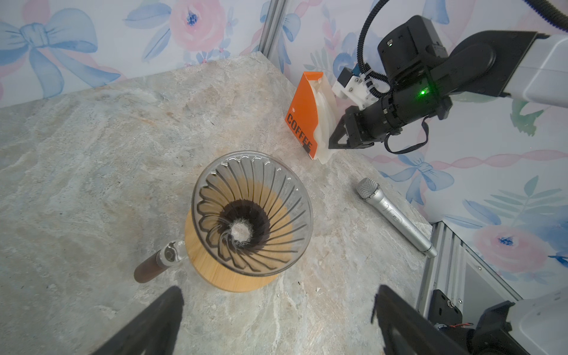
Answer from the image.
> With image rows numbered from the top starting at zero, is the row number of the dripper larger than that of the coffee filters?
Yes.
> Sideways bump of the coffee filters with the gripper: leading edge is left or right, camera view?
Right.
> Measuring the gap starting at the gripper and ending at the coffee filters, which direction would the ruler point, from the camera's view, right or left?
Right.
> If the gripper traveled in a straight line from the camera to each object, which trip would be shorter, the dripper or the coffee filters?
The dripper.
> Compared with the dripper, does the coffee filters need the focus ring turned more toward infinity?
Yes.
